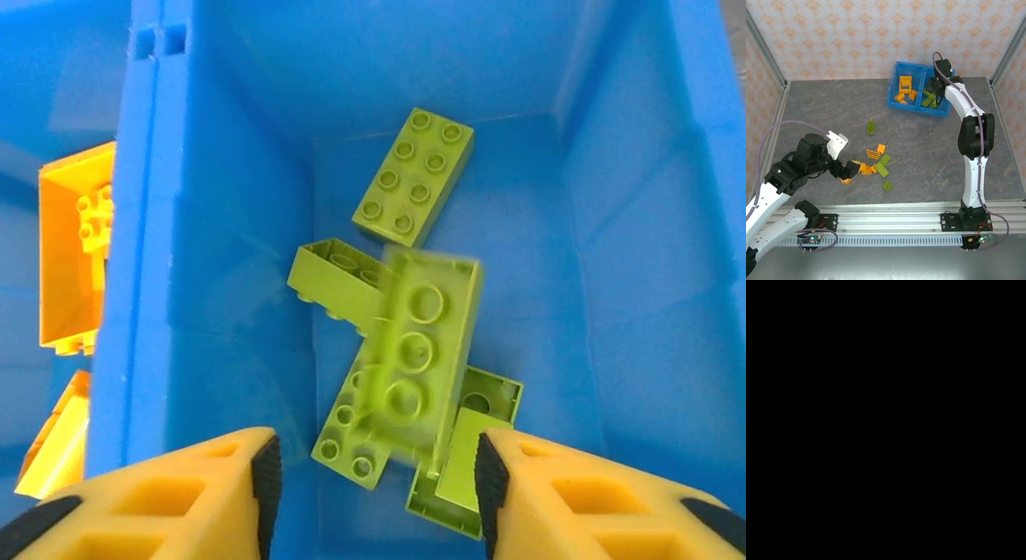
The bin at pixel (211, 233), left of the hand or right of it?
From what I can see, left.
Up or down in my own frame, to aim at the bin at pixel (211, 233)?
Camera frame says up.
How far should I advance the hand so its fingertips are level with the bin at pixel (211, 233)?
That'd be 6.3 centimetres.
